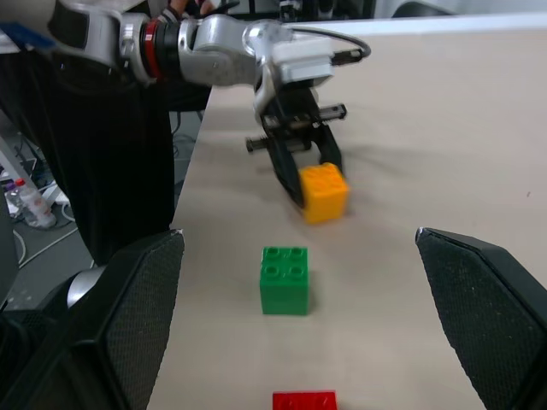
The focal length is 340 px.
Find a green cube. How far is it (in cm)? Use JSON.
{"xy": [284, 271], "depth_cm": 20.8}
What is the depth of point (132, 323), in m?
0.066
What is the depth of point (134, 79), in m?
0.341
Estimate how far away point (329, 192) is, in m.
0.263
